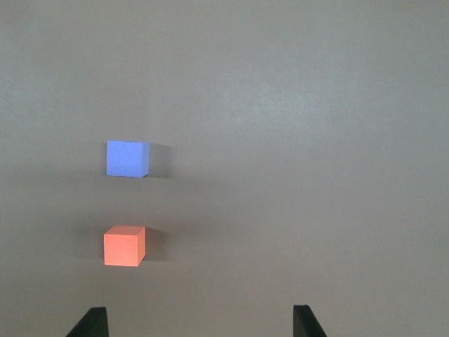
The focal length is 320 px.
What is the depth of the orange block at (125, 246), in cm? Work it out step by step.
Real size ~ 7.8 cm
Edge pixels: (125, 225), (125, 266)
Apparent size = 266 - 225 = 41 px
Depth = focal length * real size / apparent size = 320 * 7.8 / 41 = 60.9 cm
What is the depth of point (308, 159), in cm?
60.2
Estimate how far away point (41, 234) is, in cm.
63.3
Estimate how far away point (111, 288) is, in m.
0.66
